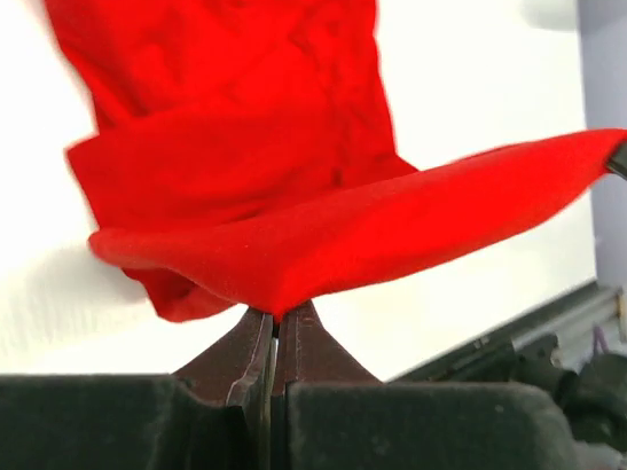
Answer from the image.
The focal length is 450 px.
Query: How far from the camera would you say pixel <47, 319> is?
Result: about 10.1 in
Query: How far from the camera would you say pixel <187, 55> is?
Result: about 12.0 in
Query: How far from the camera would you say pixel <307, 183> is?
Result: about 14.3 in
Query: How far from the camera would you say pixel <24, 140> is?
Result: about 9.9 in
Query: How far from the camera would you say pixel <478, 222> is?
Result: about 7.0 in
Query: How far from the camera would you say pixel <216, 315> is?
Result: about 12.5 in
